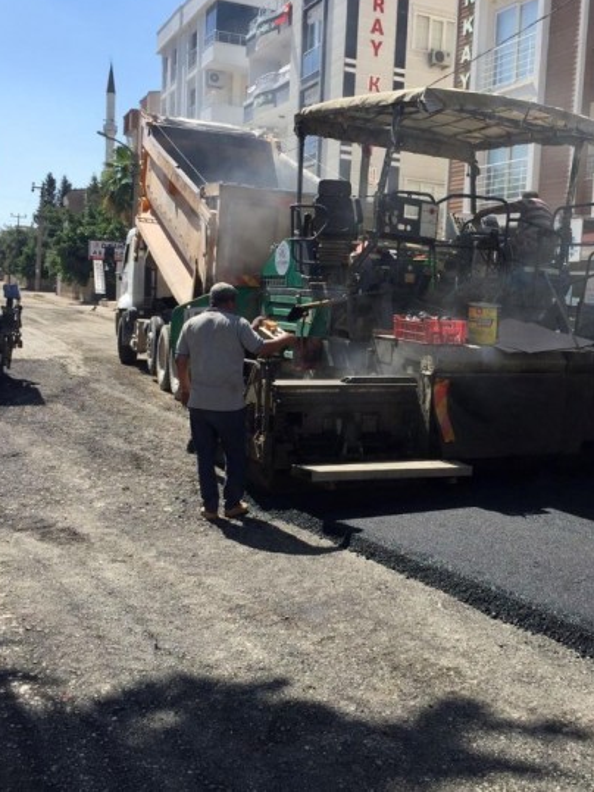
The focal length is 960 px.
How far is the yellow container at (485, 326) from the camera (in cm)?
705.3
